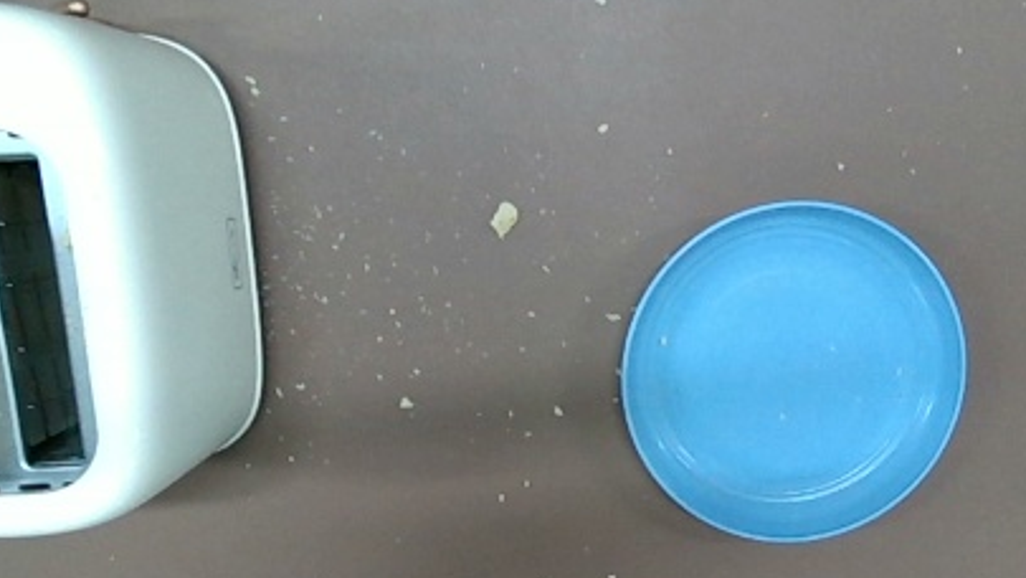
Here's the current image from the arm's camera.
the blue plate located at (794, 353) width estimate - 0.200 meters
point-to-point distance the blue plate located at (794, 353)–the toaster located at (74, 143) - 0.384 meters
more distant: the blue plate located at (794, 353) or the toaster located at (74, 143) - the blue plate
